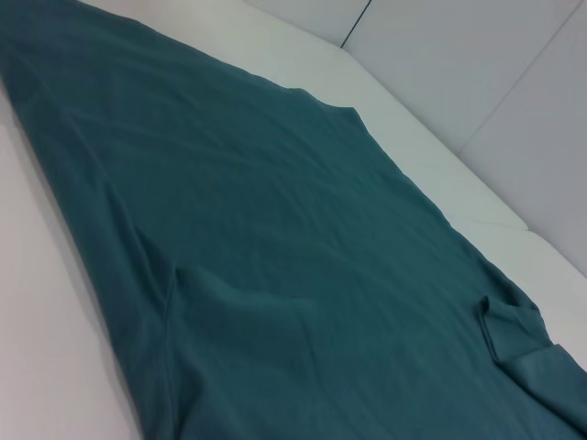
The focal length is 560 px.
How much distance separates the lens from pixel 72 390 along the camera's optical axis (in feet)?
0.814

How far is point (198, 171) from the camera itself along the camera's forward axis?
45.8 cm

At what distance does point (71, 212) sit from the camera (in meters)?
0.334

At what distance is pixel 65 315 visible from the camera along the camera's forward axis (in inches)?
10.91

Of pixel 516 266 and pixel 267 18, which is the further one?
pixel 267 18

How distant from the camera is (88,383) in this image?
0.838 ft

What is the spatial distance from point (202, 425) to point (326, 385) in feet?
0.309

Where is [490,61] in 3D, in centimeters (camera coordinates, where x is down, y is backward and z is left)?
(-29.8, -103.4, -37.2)

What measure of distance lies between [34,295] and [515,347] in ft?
1.374

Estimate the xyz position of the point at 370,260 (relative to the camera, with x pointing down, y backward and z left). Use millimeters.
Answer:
(33, -502, -74)

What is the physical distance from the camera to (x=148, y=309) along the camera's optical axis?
0.307m

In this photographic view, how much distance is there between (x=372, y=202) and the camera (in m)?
0.621

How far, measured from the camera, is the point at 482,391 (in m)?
0.432

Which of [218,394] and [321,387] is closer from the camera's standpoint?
[218,394]

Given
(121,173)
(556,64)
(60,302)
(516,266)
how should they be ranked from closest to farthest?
(60,302)
(121,173)
(516,266)
(556,64)

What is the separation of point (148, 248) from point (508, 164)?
2.665 feet

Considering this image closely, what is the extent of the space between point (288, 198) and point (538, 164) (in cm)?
61.8

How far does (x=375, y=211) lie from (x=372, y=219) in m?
0.026

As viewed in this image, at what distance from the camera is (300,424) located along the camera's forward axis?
0.301 metres

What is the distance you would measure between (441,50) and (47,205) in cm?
95.3

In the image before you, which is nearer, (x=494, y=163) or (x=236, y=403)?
(x=236, y=403)

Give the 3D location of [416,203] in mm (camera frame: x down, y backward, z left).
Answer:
(-25, -703, -162)

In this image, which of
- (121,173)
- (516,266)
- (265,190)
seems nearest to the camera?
(121,173)
